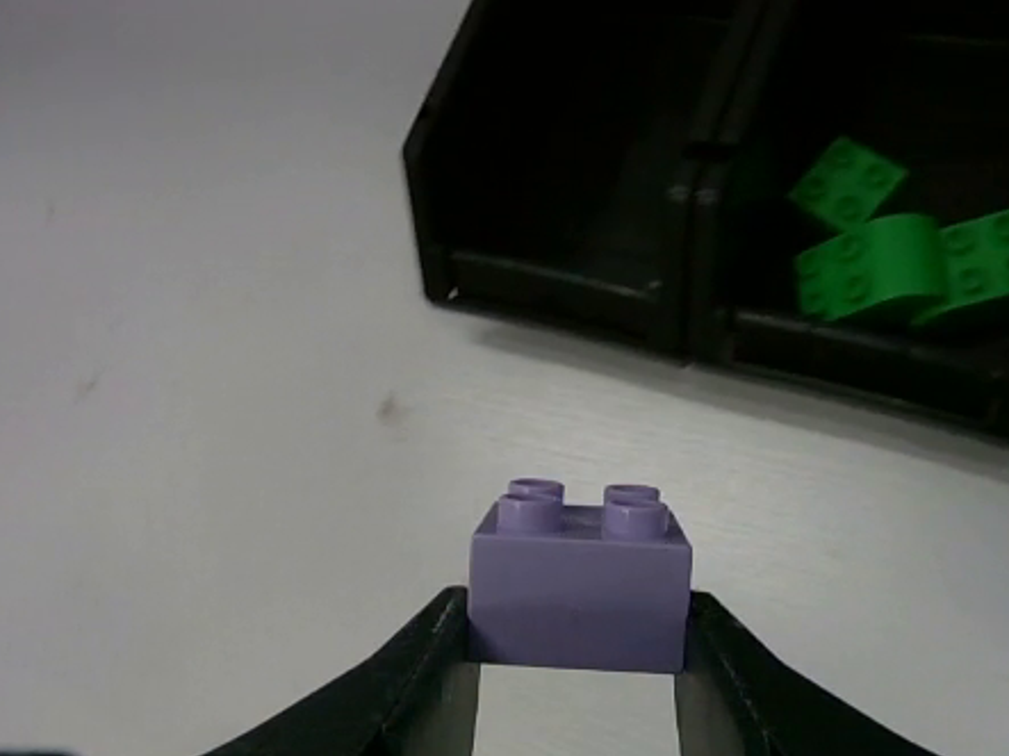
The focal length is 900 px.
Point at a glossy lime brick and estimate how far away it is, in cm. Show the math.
Pixel: (848, 181)
Opposite edges: (818, 220), (874, 153)
Size in the image = √((874 − 818)² + (220 − 153)²) = 87 px
Actual size ≈ 3.2 cm
Distance from the camera = focal length × actual size ÷ size in the image = 900 × 3.2 ÷ 87 = 33.1 cm
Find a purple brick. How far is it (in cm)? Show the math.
Pixel: (579, 588)
Opposite edges: (470, 570), (688, 581)
Size in the image = √((688 − 470)² + (581 − 570)²) = 218 px
Actual size ≈ 3.1 cm
Distance from the camera = focal length × actual size ÷ size in the image = 900 × 3.1 ÷ 218 = 12.8 cm
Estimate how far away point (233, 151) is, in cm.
48.9
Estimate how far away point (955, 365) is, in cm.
27.8
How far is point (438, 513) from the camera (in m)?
0.380
